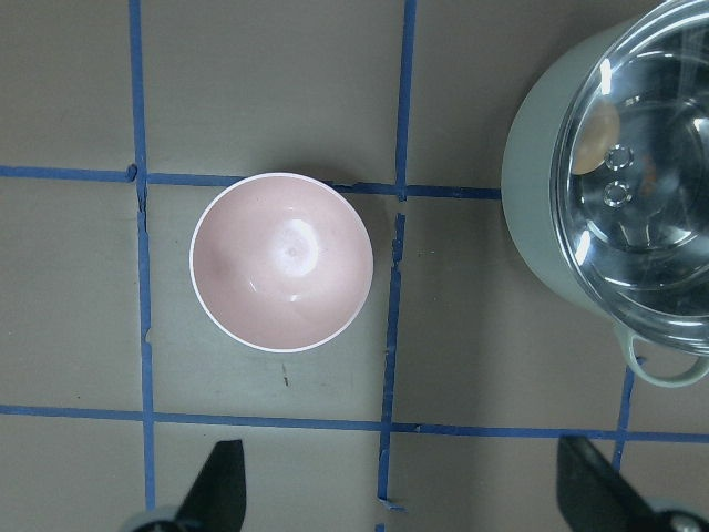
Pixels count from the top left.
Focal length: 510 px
Which horizontal and vertical shift centers the end effector on the tan egg, in cm? Roughly is fine. Number only. Count right and up as positive. -> (+17, +14)
After a 20 centimeters push forward along its pointing axis, is the end effector still shy of the pink bowl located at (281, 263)? (Y/N) -> Y
To point my fingers straight at the pink bowl, up or down in my image? -> up
How much does the wrist need to advance for the fingertips to be even with the tan egg, in cm? Roughly is fine. Number only. -> 25
Should the end effector go left or right so it's aligned with the pink bowl? -> left
